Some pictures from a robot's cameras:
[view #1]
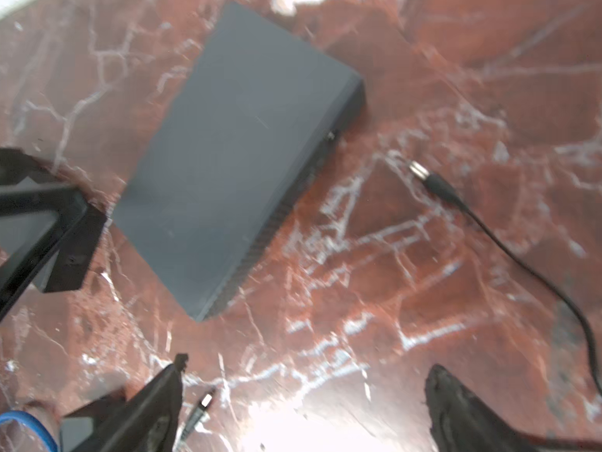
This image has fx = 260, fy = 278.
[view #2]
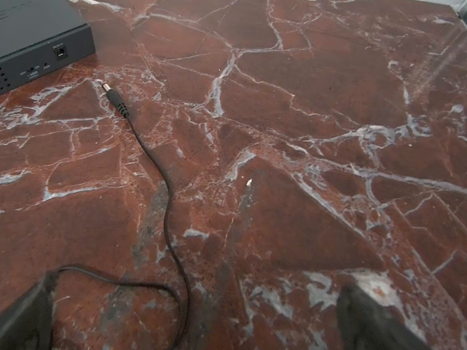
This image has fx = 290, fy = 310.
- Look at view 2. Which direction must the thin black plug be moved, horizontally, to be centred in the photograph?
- Right.
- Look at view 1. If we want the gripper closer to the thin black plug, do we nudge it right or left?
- Right.
